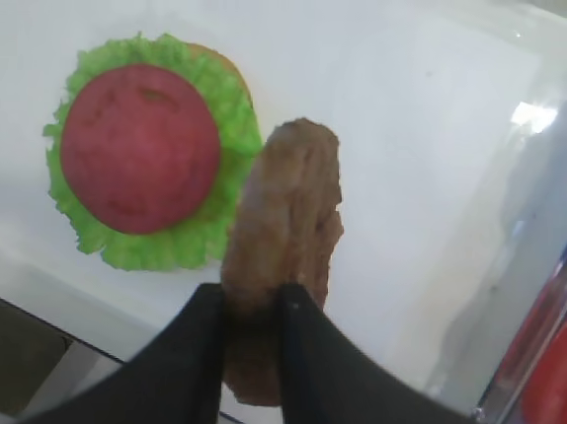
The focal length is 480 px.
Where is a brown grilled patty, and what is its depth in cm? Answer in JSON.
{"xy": [283, 238], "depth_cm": 11.6}
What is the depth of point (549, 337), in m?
0.195
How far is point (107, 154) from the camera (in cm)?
24.8
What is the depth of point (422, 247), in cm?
25.0
